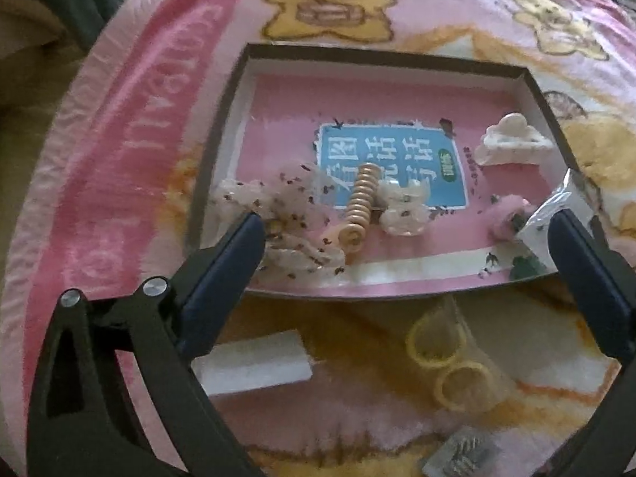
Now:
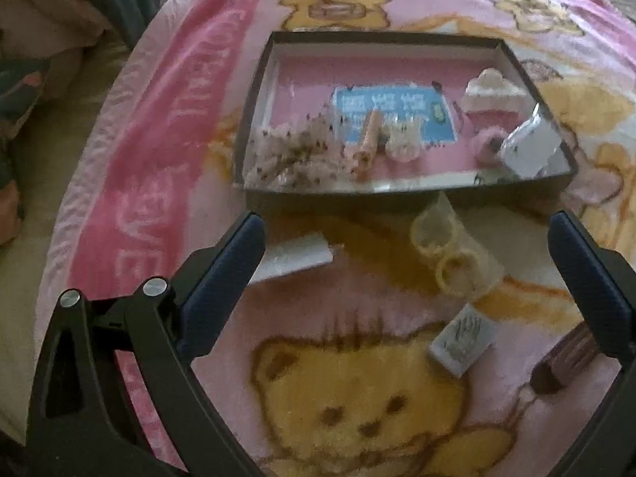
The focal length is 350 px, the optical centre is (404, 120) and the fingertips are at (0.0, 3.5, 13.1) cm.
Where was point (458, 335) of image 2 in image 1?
[456, 458]
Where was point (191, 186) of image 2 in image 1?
[143, 248]
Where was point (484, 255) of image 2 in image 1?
[492, 367]
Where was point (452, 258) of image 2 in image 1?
[454, 371]
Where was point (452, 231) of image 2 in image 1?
[457, 344]
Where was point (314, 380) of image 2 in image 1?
out of view
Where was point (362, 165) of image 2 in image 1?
[350, 249]
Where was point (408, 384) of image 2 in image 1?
out of view
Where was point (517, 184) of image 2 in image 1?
[539, 277]
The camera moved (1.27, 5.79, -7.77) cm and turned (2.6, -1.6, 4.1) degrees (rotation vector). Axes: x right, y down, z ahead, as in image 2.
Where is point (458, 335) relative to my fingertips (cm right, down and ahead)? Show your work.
Match in image 1: (456, 458)
Lens distortion: too large to triangulate
Depth ≈ 19.5 cm
Right of the camera ≈ 3.5 cm
Down from the camera ≈ 14.1 cm
Offset = (right, down, depth) − fingertips = (3.5, 14.1, 19.5) − (0.0, 3.5, 13.1) = (3.5, 10.6, 6.4) cm
Would the fingertips close on that exact spot? no
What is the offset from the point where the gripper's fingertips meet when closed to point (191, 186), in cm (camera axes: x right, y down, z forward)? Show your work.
Match in image 1: (143, 248)
Lens distortion: too large to triangulate
Depth ≈ 26.9 cm
Right of the camera ≈ -19.3 cm
Down from the camera ≈ 6.0 cm
Offset = (right, down, depth) − fingertips = (-19.3, 6.0, 26.9) − (0.0, 3.5, 13.1) = (-19.3, 2.5, 13.8) cm
Would the fingertips close on that exact spot? no
